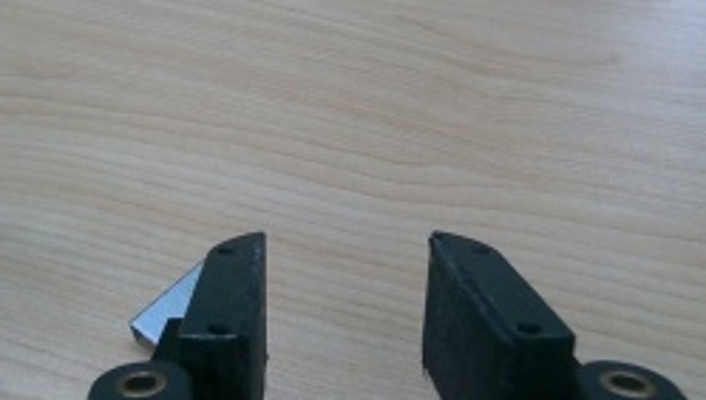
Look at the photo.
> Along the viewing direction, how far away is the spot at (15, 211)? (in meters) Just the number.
0.202
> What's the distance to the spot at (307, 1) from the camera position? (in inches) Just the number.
12.1
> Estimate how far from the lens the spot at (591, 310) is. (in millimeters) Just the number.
191
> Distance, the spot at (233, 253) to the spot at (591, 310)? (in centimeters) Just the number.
13.3
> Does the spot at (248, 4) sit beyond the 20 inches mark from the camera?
No
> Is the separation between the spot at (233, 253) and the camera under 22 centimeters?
Yes
